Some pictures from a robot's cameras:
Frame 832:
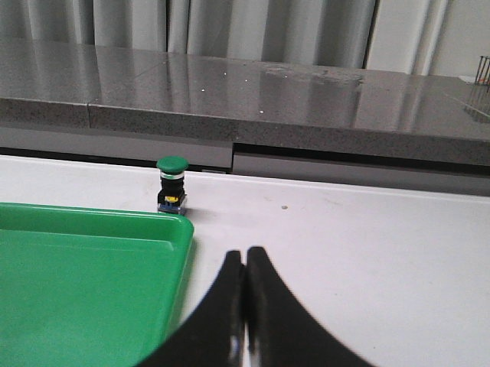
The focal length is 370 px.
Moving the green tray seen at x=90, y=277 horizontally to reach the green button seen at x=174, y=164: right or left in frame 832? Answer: right
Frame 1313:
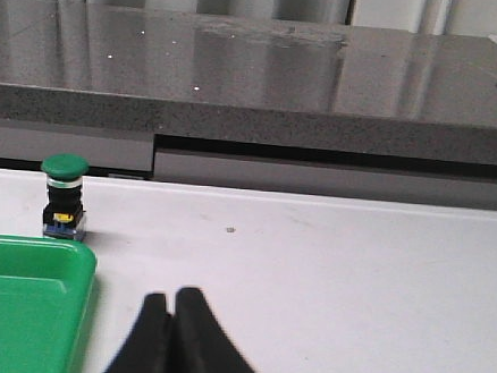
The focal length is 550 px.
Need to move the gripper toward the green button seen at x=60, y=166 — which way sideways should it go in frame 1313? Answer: left
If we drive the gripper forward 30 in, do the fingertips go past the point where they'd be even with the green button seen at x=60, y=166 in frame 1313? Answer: Yes.
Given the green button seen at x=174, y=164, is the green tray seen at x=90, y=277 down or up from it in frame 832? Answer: down
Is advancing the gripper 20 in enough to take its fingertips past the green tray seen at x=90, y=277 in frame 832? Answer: Yes.
